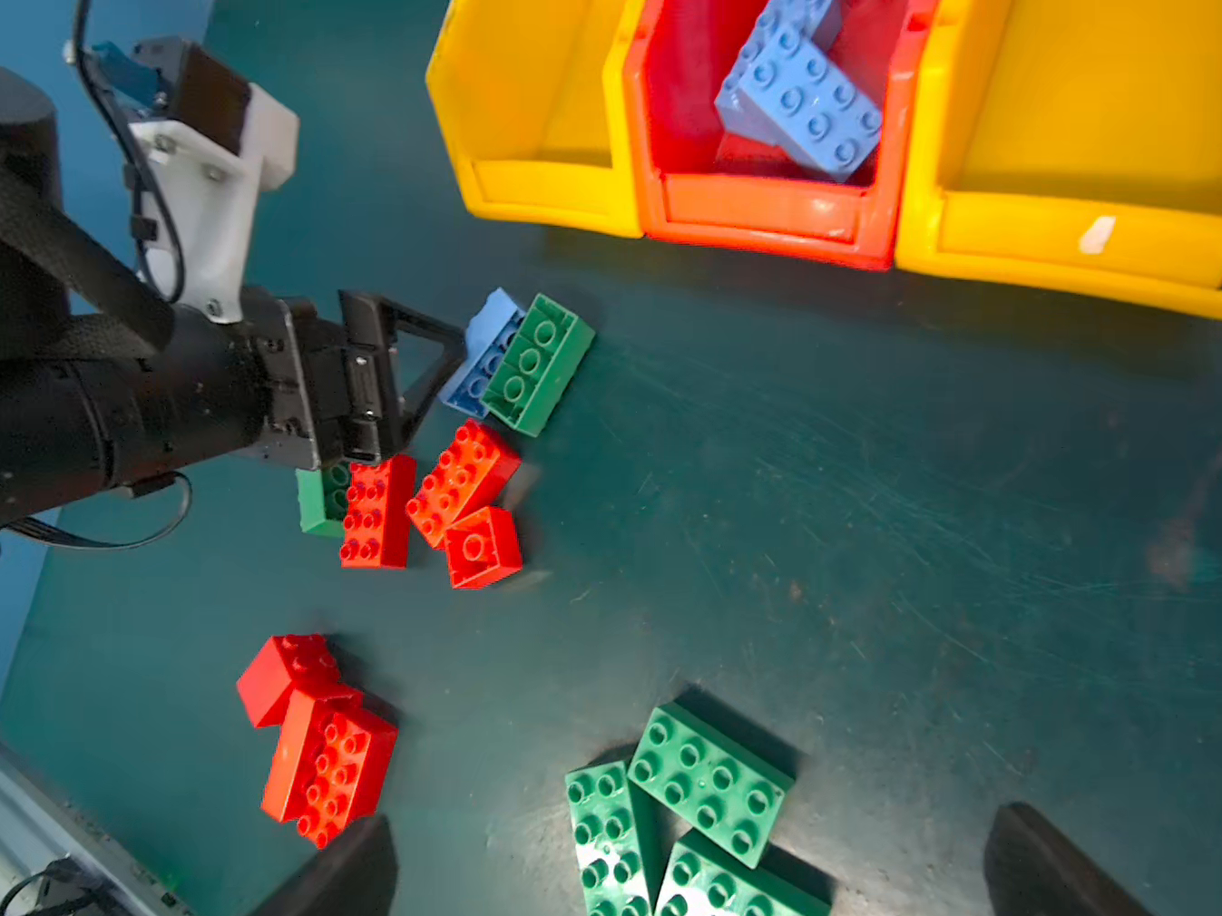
Coming at the light blue lego @ <492, 329> from the same side as the bright green lego @ <708, 779>: is that the left or right in the camera image?
(A) left
(B) right
(B)

Looking at a see-through print of this image from the printed side, is the light blue lego @ <492, 329> to the left or right of the bright green lego @ <708, 779>?
(A) left
(B) right
(A)

